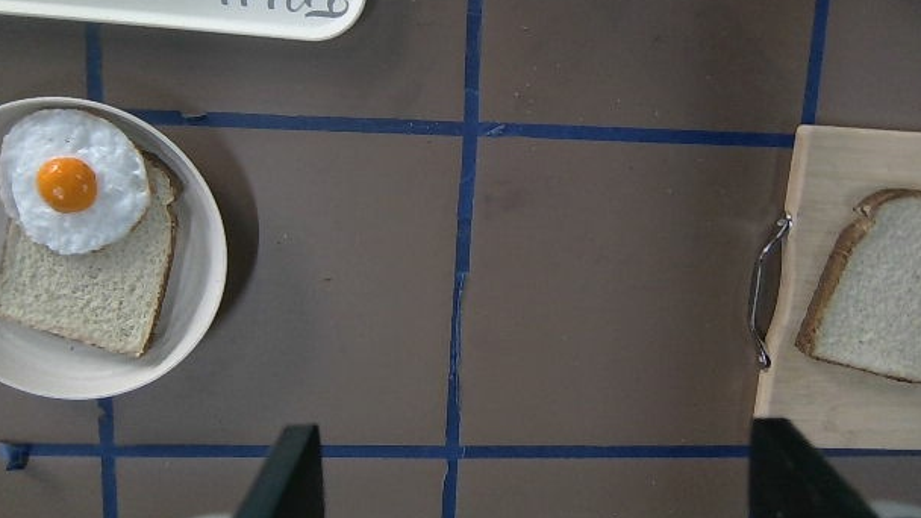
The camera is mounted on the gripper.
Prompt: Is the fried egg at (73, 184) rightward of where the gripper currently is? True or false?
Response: false

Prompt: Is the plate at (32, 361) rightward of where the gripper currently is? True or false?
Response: false

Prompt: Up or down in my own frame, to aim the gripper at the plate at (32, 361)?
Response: down

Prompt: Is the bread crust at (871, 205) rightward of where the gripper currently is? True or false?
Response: true

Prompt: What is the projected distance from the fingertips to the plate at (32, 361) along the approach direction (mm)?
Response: approximately 300 mm

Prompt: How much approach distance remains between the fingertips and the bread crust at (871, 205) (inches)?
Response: approximately 12.7 in

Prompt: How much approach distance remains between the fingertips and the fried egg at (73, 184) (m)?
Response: approximately 0.273 m

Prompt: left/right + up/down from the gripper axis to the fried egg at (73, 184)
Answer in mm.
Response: left 261 mm, up 33 mm

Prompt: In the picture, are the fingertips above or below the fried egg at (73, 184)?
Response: below

